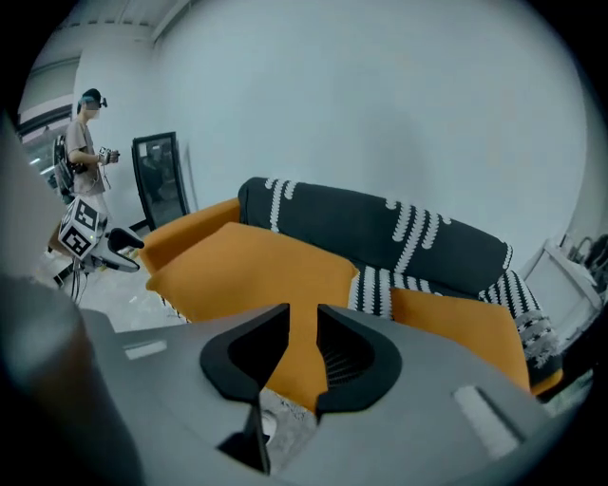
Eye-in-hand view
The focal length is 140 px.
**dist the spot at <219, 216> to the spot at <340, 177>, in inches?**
It comes to 24.3 inches.

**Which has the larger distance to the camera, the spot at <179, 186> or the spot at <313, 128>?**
The spot at <179, 186> is the farther one.

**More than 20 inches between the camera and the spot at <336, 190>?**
yep

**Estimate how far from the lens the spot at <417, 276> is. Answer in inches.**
The spot at <417, 276> sits about 22.7 inches away.

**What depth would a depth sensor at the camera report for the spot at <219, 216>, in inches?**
That's 25.4 inches.

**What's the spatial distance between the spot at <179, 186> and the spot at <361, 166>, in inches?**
roughly 57.0 inches

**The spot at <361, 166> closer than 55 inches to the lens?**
yep

